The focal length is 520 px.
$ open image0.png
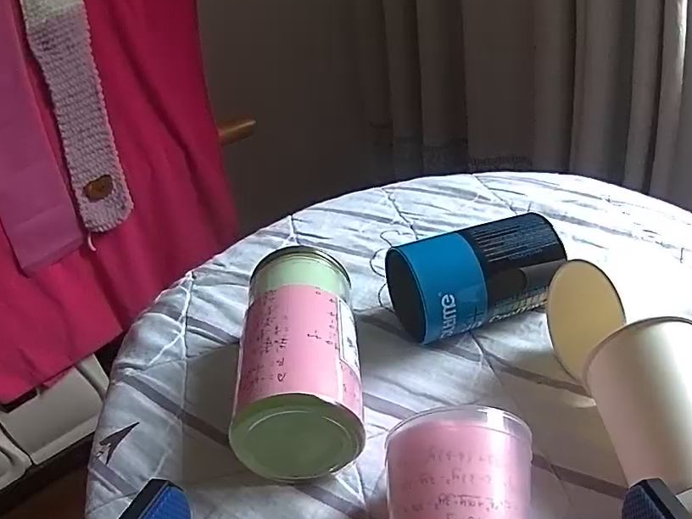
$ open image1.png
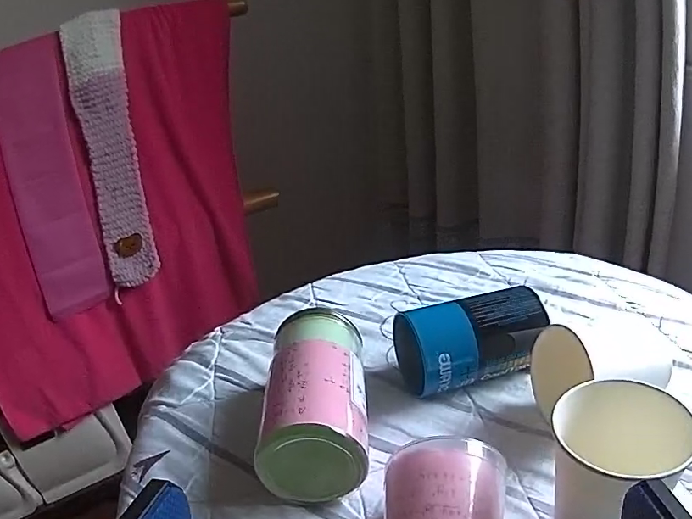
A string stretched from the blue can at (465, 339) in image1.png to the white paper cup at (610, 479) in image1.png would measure 18.0 cm.
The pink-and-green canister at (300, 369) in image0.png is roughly 6.3 cm across.
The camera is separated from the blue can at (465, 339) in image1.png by 36.6 cm.
